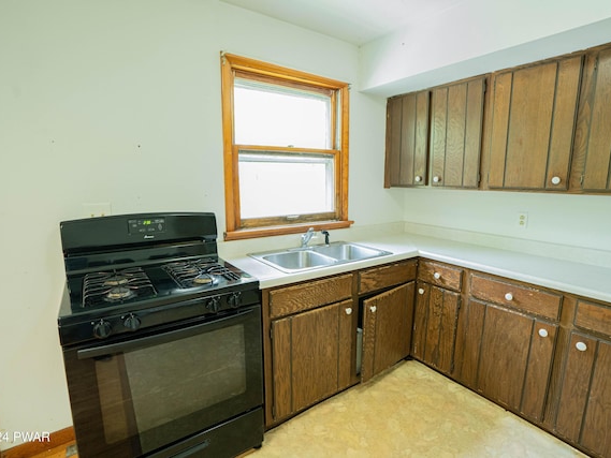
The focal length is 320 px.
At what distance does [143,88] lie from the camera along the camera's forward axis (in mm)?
1762

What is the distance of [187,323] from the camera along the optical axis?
1.38 metres

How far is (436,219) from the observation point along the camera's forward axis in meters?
2.82

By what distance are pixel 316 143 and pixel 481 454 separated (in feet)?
7.29

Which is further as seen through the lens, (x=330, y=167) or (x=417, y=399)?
(x=330, y=167)

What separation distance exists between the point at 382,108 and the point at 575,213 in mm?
1597

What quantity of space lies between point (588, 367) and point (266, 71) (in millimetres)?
2462

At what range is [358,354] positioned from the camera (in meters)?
2.11

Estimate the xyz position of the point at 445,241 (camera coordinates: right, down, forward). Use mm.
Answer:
(1152, 105, 2620)

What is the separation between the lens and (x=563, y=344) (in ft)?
5.37

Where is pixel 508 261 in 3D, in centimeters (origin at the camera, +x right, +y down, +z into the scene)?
(129, 20, 200)

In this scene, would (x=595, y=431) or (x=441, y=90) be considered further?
(x=441, y=90)

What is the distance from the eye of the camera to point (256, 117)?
2236 mm

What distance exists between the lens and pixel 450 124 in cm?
229

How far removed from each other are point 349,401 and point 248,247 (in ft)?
3.93

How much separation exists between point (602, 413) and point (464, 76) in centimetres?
206

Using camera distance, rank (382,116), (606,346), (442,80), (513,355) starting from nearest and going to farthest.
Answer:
(606,346), (513,355), (442,80), (382,116)

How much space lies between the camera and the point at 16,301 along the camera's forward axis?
158 cm

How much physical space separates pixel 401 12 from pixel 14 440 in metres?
3.18

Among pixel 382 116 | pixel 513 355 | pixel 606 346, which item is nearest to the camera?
pixel 606 346

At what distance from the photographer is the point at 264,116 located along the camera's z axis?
7.47 feet

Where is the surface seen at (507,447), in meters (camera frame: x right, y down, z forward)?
(1.07, 1.16, 1.68)

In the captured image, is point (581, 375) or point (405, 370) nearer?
point (581, 375)
